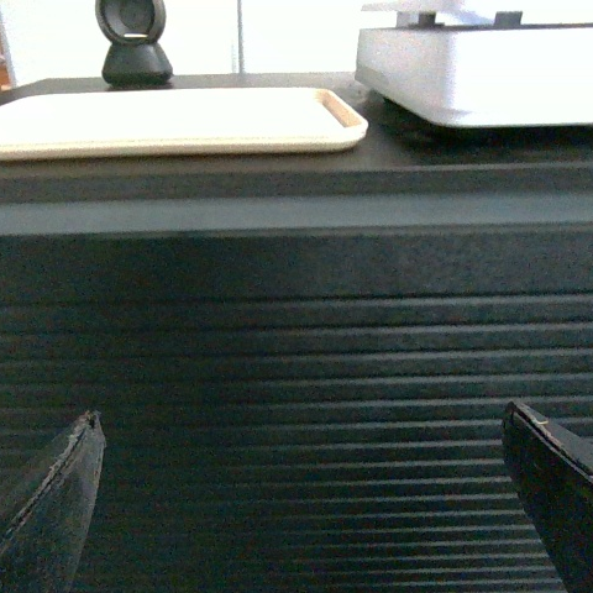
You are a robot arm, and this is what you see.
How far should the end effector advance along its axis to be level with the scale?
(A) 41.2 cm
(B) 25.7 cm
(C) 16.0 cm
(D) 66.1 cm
(B)
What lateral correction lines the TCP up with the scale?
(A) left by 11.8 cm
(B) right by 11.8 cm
(B)
